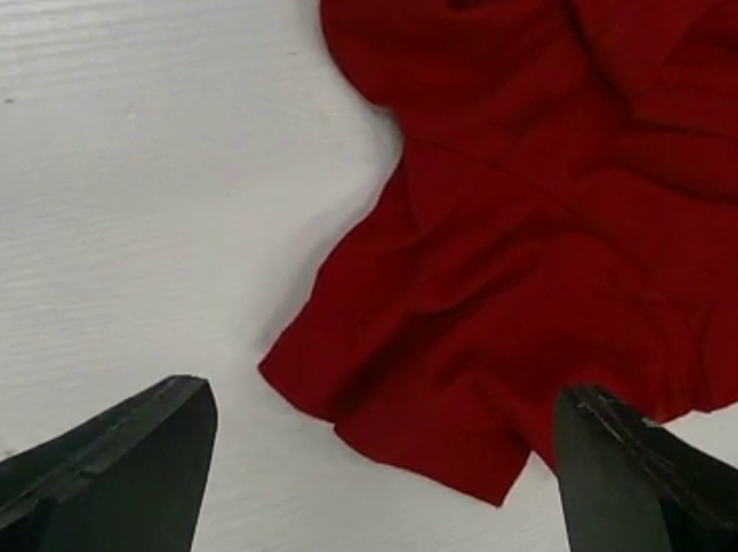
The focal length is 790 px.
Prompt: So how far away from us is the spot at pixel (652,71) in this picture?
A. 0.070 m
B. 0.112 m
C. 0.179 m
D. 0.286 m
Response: D

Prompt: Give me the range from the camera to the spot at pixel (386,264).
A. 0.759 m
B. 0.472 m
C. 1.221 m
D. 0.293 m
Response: D

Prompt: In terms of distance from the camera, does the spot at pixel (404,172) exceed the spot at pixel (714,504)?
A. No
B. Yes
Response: B

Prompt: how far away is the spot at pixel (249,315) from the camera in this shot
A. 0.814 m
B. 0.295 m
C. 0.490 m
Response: B

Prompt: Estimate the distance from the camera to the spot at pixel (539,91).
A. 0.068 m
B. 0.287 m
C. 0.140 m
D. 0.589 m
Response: B

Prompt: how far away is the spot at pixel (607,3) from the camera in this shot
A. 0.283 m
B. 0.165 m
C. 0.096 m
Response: A

